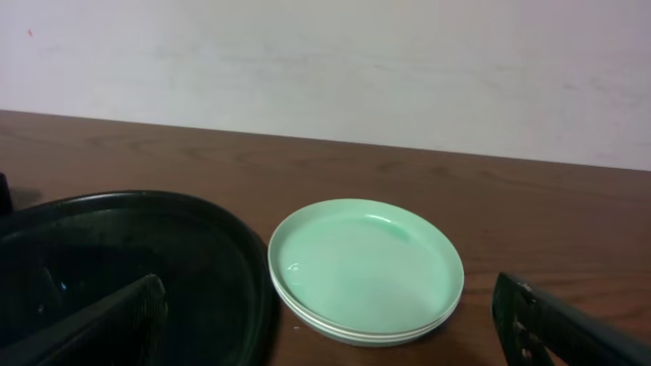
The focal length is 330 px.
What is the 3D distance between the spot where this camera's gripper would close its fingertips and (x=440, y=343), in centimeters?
22.4

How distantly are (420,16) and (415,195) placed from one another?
275 mm

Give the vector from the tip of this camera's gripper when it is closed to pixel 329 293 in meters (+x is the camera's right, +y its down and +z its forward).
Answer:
(0.006, 0.068, 0.209)

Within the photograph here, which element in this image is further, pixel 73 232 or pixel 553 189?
pixel 553 189

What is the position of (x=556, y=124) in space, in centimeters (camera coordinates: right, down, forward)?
(39.1, -9.5, 54.6)

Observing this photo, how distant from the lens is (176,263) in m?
0.333

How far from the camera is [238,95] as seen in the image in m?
0.609

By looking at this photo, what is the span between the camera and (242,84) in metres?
0.597

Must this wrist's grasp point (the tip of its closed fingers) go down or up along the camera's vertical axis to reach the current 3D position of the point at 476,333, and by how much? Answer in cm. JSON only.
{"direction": "down", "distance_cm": 9.4}

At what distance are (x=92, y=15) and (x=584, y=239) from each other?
83.5 cm

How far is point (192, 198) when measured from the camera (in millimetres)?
411

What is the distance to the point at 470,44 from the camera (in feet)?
1.670

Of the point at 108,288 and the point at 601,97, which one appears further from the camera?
the point at 601,97

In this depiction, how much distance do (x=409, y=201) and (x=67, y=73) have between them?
70.0 cm

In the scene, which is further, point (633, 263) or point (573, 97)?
point (573, 97)

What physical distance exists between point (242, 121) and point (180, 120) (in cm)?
13.2

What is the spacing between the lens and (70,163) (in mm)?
519

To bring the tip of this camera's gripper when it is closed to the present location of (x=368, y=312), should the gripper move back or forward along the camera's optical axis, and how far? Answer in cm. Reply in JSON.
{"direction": "forward", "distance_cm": 19.2}

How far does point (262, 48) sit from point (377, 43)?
0.193m

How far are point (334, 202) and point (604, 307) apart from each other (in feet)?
0.925

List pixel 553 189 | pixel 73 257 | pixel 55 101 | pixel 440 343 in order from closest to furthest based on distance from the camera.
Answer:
pixel 440 343 < pixel 73 257 < pixel 553 189 < pixel 55 101

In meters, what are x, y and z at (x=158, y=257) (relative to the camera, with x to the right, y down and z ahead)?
(-0.170, 0.079, 0.339)

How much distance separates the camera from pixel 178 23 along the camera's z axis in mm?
564

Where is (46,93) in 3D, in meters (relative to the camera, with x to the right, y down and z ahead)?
(-0.577, -0.185, 0.682)

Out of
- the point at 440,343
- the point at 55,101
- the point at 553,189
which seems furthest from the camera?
the point at 55,101

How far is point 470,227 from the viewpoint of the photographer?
40.8cm

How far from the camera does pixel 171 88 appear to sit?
62.7 cm
